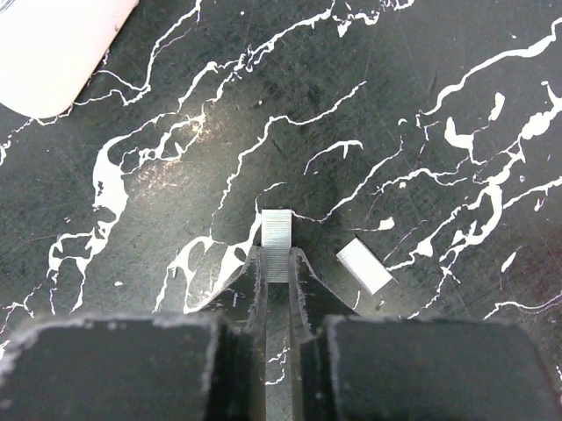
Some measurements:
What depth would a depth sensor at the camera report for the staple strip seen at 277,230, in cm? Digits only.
15.1
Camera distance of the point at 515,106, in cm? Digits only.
14.6
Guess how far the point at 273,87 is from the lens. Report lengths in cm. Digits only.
14.3
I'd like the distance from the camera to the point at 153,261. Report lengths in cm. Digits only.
15.3
